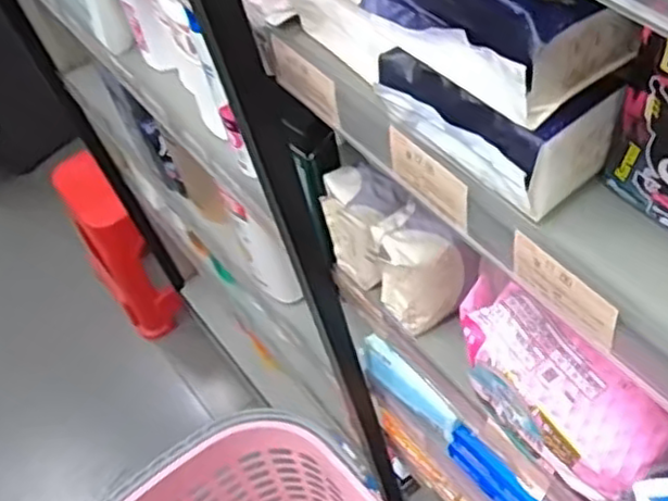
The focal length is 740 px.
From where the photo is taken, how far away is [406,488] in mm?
889

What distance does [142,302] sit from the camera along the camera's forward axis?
163.1cm

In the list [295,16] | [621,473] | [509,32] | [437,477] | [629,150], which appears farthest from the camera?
[437,477]

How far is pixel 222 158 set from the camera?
69.7cm

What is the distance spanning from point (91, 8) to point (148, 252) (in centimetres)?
80.6

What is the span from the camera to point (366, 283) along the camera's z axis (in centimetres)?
53.6

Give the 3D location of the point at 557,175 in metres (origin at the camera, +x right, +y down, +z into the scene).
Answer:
(0.089, -0.030, 0.286)

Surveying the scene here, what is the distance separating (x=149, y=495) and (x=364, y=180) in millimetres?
456

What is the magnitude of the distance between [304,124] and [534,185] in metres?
0.22

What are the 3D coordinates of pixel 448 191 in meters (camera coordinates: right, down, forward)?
(0.051, -0.026, 0.327)

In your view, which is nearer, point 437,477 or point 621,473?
point 621,473

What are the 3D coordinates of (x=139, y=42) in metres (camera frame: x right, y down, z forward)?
(-0.188, -0.206, 0.794)

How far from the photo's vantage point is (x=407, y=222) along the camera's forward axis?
1.526ft

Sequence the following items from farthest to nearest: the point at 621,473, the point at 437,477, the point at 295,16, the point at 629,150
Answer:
1. the point at 437,477
2. the point at 295,16
3. the point at 621,473
4. the point at 629,150

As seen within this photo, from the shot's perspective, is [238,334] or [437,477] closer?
[437,477]

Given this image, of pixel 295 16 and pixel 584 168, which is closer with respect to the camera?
pixel 584 168

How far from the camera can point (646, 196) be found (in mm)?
289

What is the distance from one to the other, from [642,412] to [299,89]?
0.25 meters

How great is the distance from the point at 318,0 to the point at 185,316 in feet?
4.31

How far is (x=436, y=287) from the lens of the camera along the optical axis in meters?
0.47

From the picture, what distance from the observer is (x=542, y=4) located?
0.823 feet

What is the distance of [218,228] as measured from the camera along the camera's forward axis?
3.459ft

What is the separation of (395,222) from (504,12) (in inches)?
8.70
